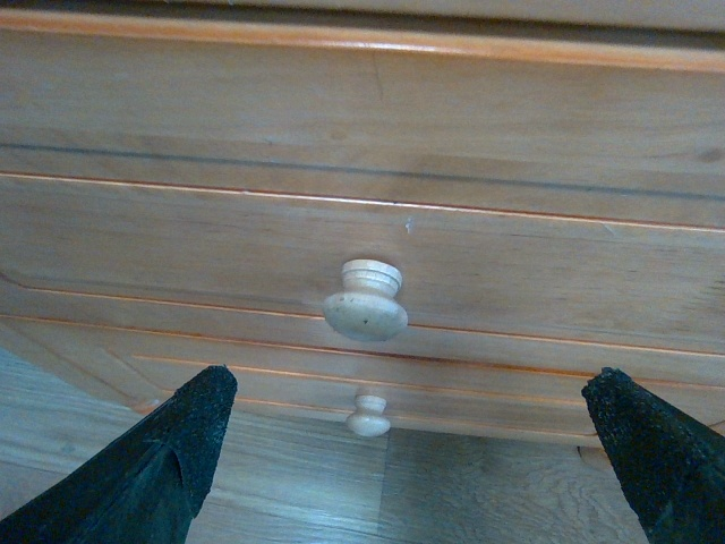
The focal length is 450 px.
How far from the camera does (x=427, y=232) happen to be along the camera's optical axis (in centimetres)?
11.7

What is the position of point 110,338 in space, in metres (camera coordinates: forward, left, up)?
(0.221, 0.125, -0.030)

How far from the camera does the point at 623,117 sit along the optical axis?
0.082 meters

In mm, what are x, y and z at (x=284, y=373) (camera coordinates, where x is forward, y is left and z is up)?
(245, 42, -52)

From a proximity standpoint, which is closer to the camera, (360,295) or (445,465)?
(360,295)

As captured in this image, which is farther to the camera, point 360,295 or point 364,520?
point 364,520

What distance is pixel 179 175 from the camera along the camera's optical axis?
0.357 feet

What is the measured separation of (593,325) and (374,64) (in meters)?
0.117

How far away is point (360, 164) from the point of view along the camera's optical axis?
0.100 m

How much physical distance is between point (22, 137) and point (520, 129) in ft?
0.364

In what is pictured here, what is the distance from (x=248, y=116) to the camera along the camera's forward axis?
0.091 meters

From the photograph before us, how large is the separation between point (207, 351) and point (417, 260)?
0.451 feet

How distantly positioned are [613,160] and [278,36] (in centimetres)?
6.9

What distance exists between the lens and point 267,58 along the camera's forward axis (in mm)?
80

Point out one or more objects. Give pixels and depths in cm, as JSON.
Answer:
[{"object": "drawer", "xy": [532, 255], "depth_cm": 11.9}]

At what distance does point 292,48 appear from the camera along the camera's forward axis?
78mm

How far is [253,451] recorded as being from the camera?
431 mm

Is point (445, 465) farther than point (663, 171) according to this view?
Yes
